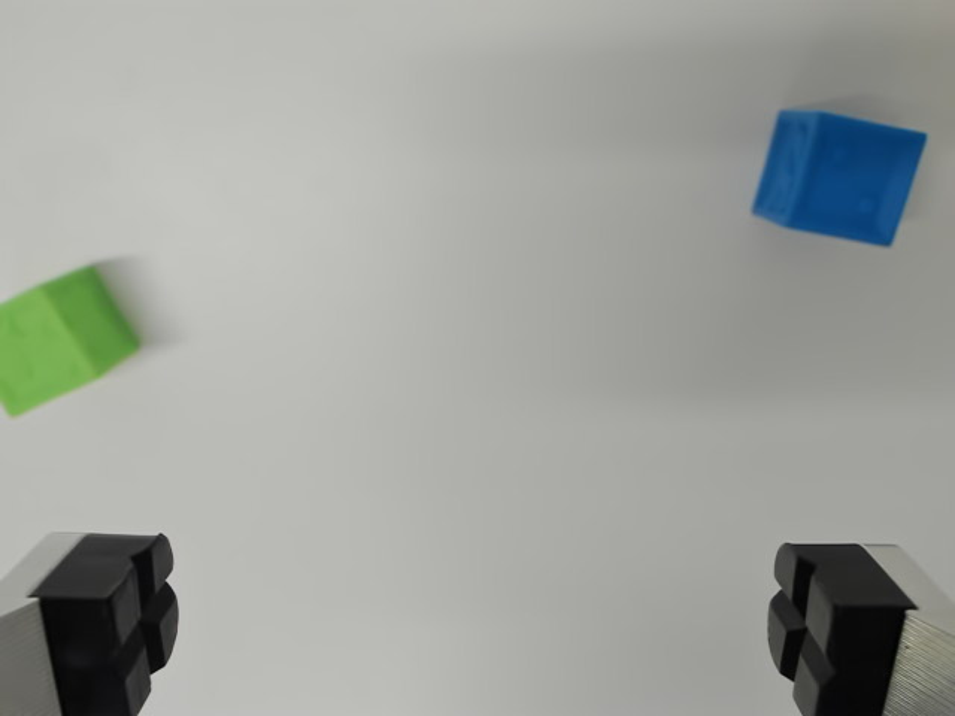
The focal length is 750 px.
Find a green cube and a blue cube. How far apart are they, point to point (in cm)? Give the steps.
Green cube: pixel (60, 340), depth ~ 38.6 cm
Blue cube: pixel (839, 176), depth ~ 35.6 cm
Offset across the image ~ 38.8 cm
Depth offset = 38.6 - 35.6 = 3.0 cm
Straight-line distance = sqrt(offset across the image**2 + depth offset**2) = sqrt(38.8**2 + 3.0**2) = 38.9 cm
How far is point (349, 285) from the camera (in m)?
0.427
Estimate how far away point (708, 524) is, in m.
0.471
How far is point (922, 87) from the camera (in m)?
0.392
